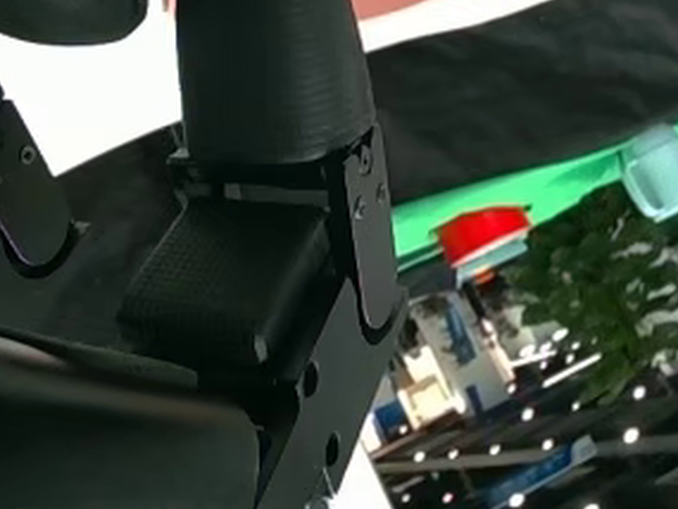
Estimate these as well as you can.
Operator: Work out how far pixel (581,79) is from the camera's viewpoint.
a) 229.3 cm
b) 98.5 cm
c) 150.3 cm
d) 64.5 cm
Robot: b
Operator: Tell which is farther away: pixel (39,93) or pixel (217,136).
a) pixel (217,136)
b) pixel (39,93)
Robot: b
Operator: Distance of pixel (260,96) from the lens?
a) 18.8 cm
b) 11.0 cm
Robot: b
